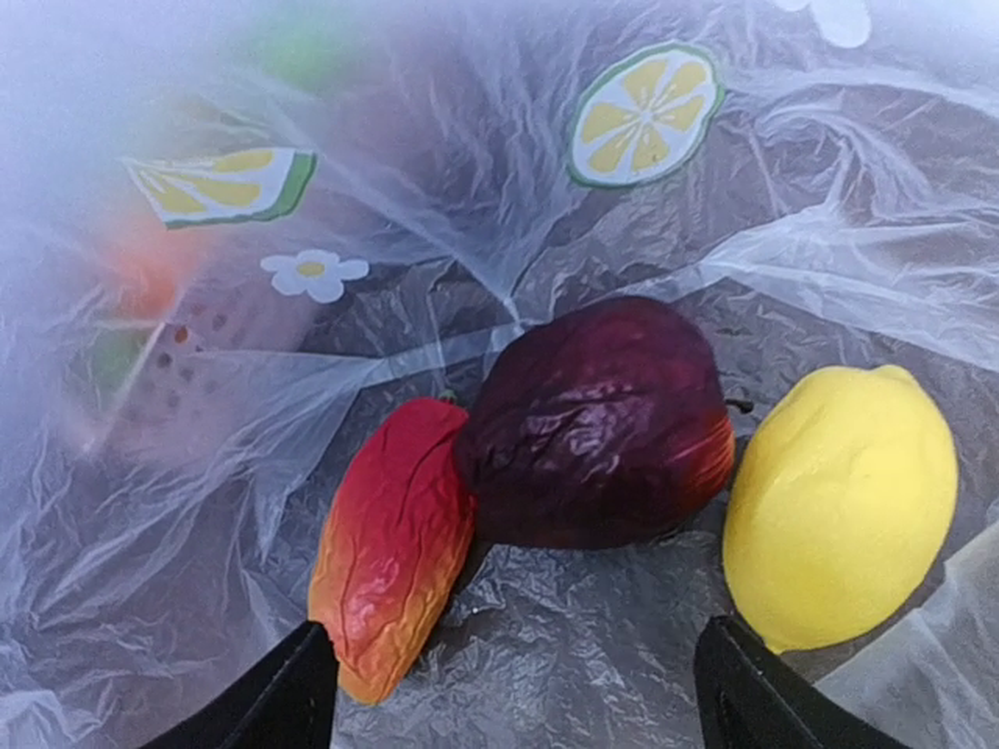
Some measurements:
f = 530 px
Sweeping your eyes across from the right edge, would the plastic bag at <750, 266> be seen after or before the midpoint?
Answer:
before
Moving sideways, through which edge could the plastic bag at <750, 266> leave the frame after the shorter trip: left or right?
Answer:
right
